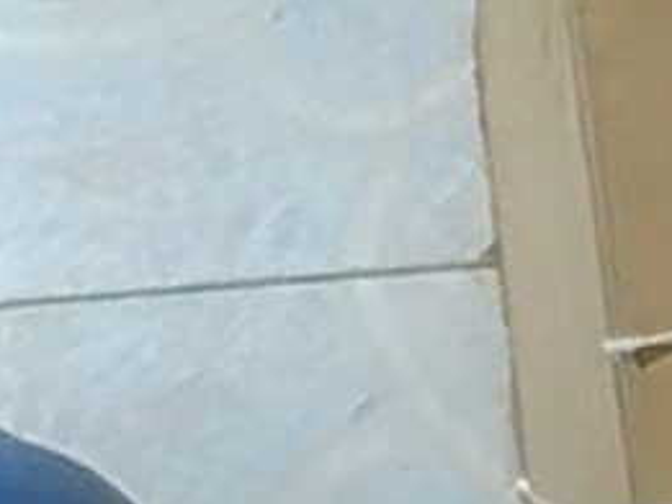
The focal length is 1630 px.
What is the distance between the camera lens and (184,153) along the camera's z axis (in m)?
0.89

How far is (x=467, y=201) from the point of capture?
2.814ft

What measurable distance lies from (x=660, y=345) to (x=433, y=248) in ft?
1.47

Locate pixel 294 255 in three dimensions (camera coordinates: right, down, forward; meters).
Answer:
(-0.021, 0.002, 0.860)

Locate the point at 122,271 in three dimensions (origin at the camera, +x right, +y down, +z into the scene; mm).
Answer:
(-110, 9, 867)

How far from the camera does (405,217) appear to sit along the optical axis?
86.1 centimetres

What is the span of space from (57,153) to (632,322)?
0.54m

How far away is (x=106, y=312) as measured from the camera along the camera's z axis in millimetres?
861

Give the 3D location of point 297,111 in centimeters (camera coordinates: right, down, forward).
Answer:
(-2.1, -7.6, 89.2)

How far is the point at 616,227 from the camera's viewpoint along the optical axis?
1.376 feet

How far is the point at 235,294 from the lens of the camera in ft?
2.81

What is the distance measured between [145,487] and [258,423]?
0.203 feet

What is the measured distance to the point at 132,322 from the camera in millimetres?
856

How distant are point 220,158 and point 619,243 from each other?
487 mm

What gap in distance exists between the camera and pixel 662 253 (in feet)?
1.36

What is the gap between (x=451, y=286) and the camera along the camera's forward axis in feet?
2.75
